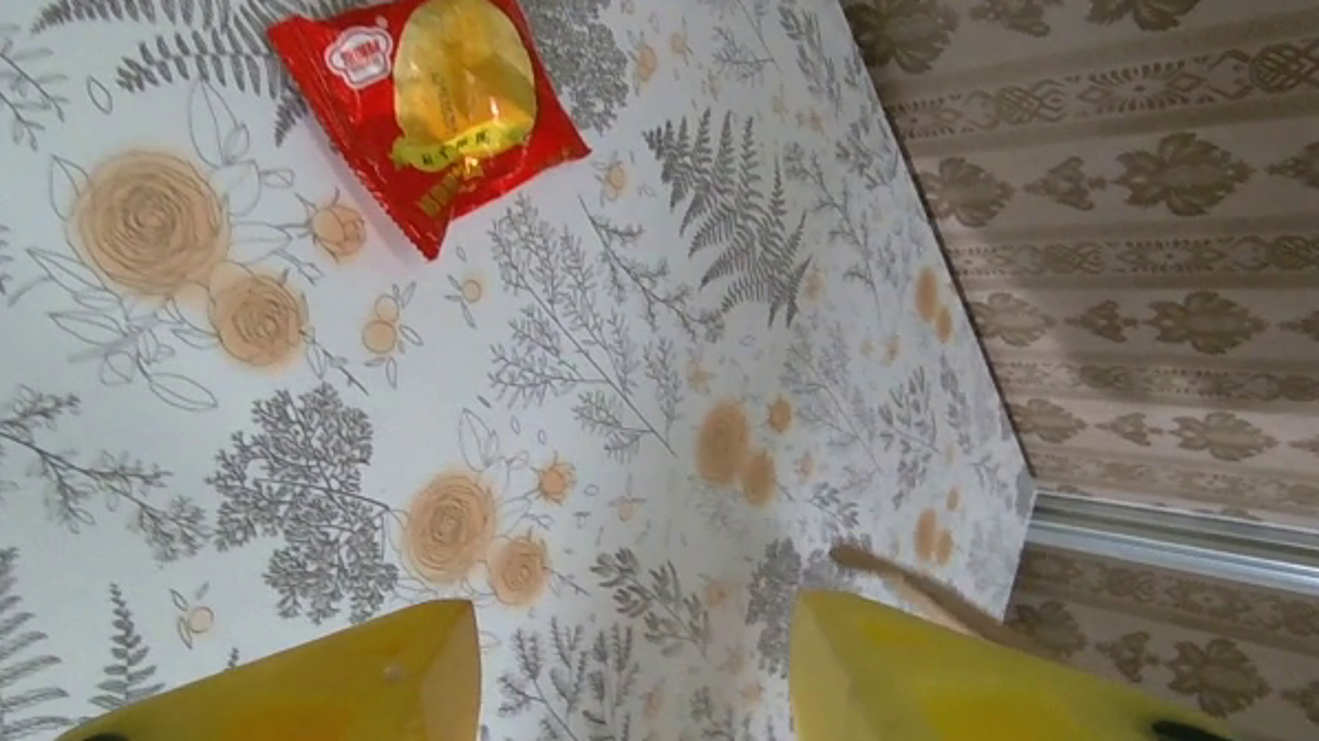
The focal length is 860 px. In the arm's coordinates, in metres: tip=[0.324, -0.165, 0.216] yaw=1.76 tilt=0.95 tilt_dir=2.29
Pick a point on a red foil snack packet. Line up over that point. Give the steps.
Red foil snack packet: at (431, 95)
Spot straight below the gripper: (45, 449)
Offset right in the image ≈ 0.111 m
Offset up in the image ≈ 0.107 m
Image right, in the arm's axes = (cos(yaw), sin(yaw)) = (cos(1.76), sin(1.76)) = (-0.188, 0.982)
Image up, in the arm's axes = (-sin(yaw), cos(yaw)) = (-0.982, -0.188)
Move = offset right × image right + offset up × image up = 0.111 × (-0.188, 0.982) + 0.107 × (-0.982, -0.188) = (-0.126, 0.089) m
Goal = tip + move = (0.324, -0.165) + (-0.126, 0.089) = (0.198, -0.076) m
Distance to move = √((-0.126)² + 0.089²) = 0.154 m
Lined up already (within 0.02 m)? 0.154 ≥ 0.02, so no
